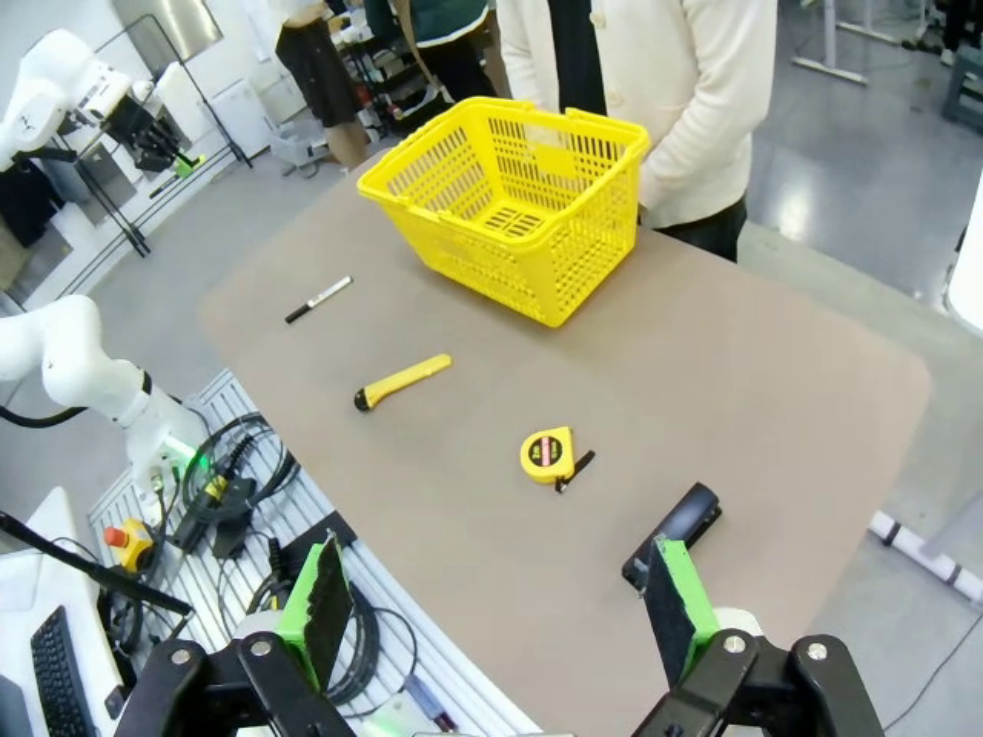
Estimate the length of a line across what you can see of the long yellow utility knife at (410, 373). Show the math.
Actual size: about 14.2 cm
Edges: (355, 404), (447, 354)
Size in the image = sqrt((447 - 355)^2 + (404 - 354)^2) = 105 px
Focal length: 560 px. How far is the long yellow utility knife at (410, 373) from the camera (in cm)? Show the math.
Depth = focal length * actual size / size in the image = 560 * 14.2 / 105 = 75.7 cm
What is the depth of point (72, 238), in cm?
327.7
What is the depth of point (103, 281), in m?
3.579
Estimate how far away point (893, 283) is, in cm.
163.9
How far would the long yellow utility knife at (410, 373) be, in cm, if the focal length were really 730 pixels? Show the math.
Depth = focal length * actual size / size in the image = 730 * 14.2 / 105 = 98.7 cm
